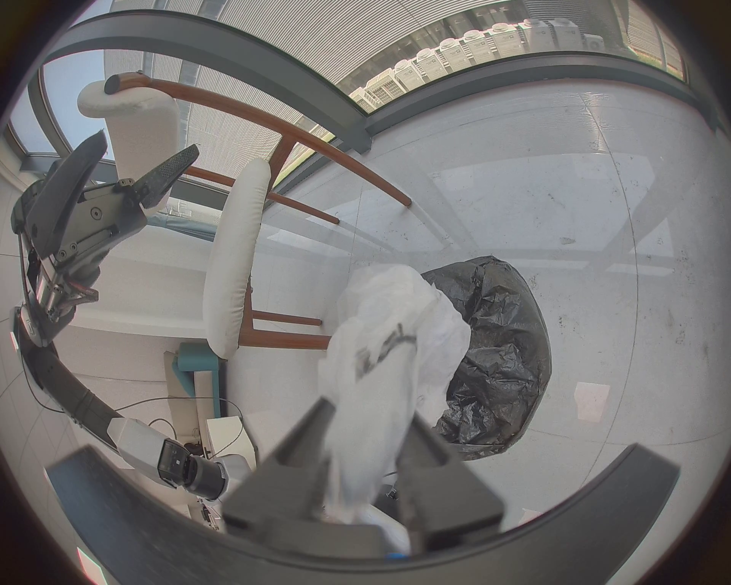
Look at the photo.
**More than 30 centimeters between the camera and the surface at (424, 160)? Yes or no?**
Yes

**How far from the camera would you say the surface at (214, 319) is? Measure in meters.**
The depth is 0.239 meters.

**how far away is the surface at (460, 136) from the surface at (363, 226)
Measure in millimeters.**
Around 432 millimeters.

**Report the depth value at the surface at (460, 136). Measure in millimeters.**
That's 455 millimeters.

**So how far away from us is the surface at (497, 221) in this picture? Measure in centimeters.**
Maybe 37.9 centimeters.

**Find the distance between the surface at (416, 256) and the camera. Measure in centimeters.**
Maybe 50.6 centimeters.

